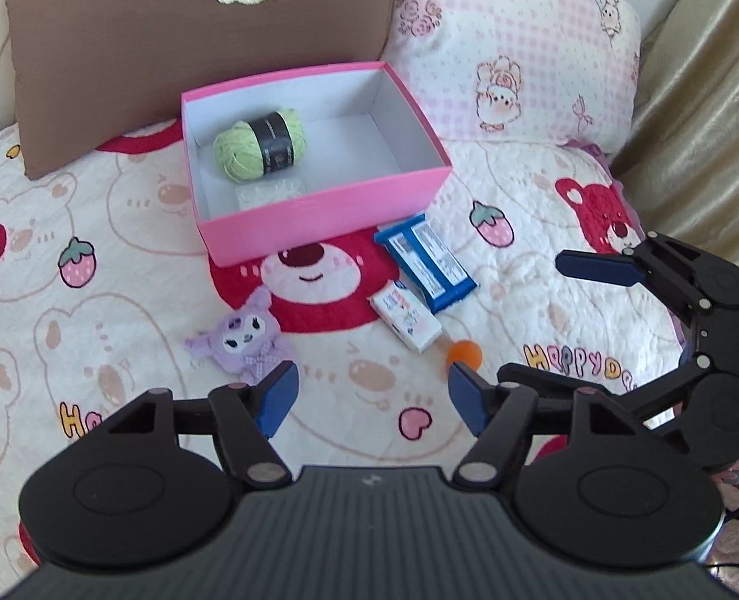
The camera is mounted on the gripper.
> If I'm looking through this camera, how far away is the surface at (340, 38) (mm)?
About 424 mm.
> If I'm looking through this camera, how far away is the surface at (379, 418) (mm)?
About 366 mm.
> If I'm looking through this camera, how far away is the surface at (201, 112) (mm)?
About 383 mm.
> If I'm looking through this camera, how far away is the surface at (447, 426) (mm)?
About 374 mm.
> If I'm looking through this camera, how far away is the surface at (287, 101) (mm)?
About 433 mm.
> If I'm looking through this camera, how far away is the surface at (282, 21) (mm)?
About 372 mm.
